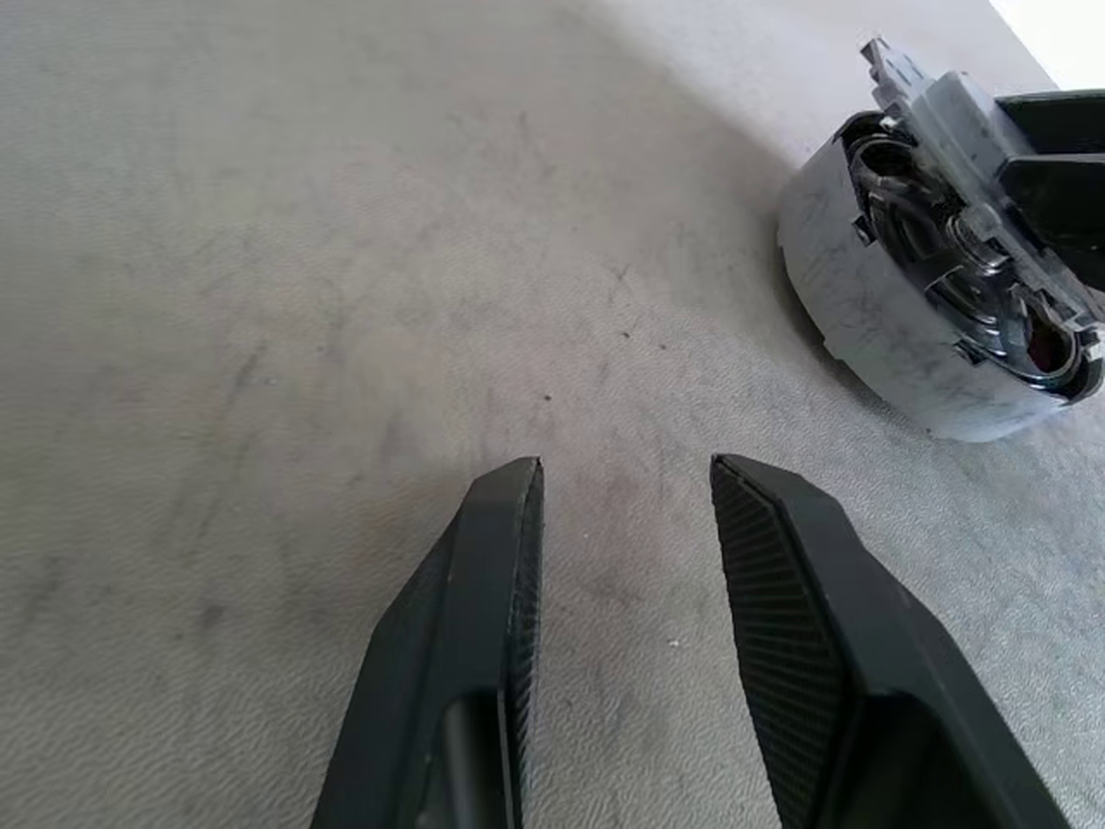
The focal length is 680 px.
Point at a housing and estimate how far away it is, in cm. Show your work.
Position in the image: (881, 292)
Edge pixels: (940, 73), (940, 436)
Size in pixels = 436 - 73 = 363 px
True size ≈ 9.0 cm
Depth = focal length × true size / size in pixels = 680 × 9.0 / 363 = 16.9 cm
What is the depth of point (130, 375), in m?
0.093
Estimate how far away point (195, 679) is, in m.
0.080
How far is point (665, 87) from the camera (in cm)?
20.2
